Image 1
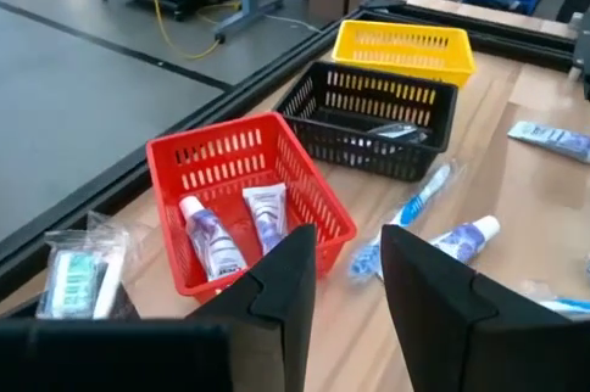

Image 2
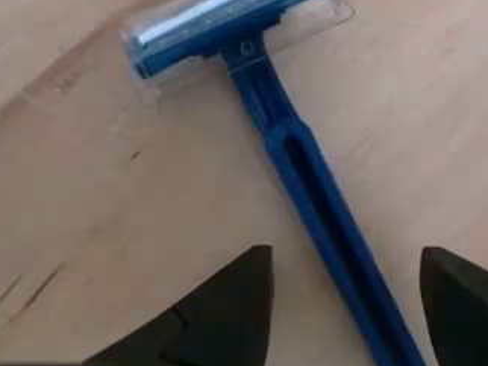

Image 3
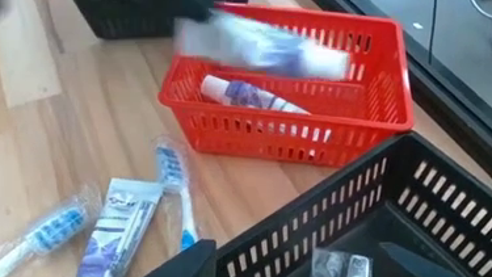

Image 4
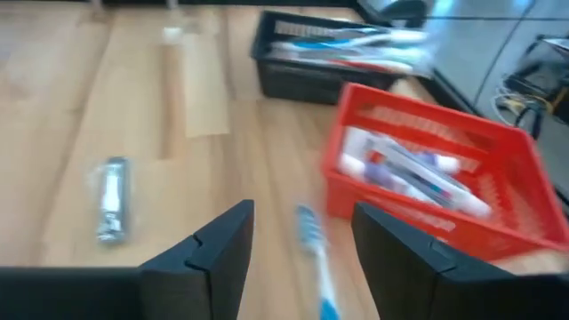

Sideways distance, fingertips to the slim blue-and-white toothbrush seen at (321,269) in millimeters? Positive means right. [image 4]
16
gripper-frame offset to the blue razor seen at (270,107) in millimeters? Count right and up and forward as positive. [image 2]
-17, 36, 7
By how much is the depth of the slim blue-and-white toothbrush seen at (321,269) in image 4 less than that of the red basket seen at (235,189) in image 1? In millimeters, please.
156
